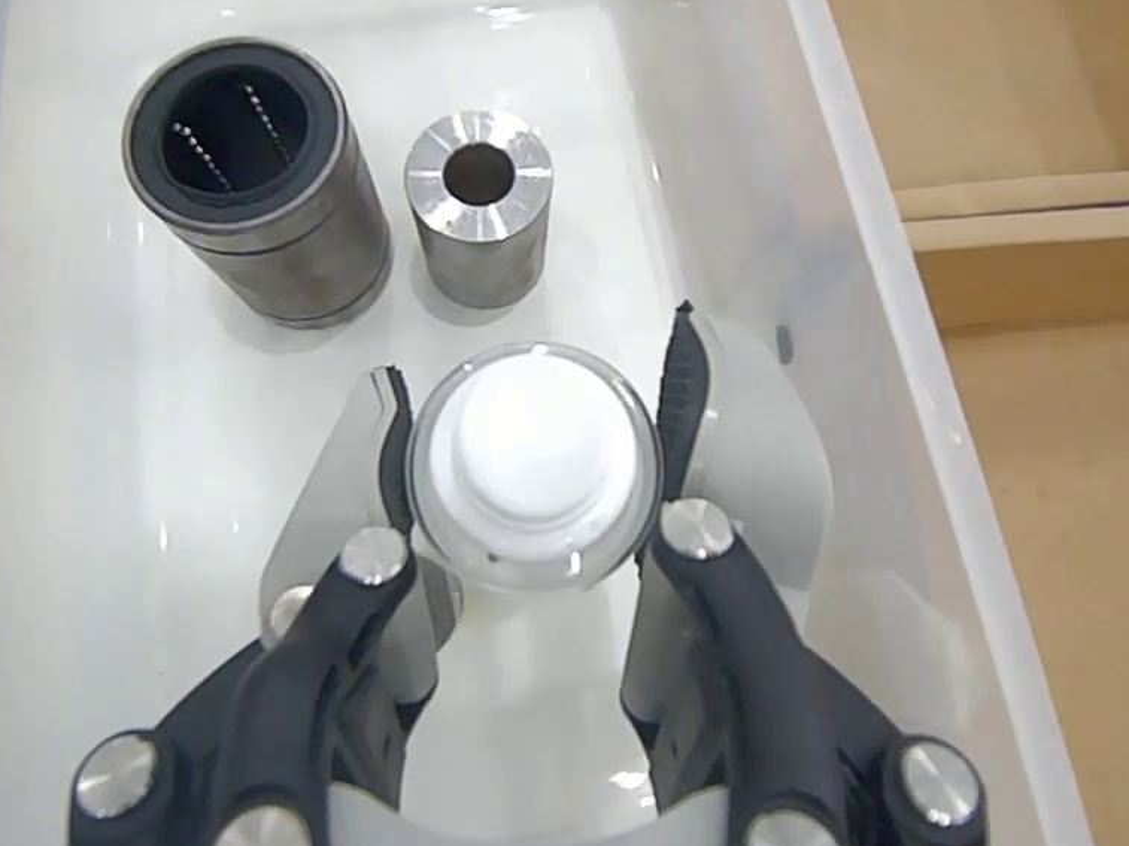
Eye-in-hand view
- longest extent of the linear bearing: 8 cm.
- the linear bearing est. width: 5 cm.
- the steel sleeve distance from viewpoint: 18 cm.
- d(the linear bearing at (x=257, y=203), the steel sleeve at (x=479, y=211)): 5 cm.
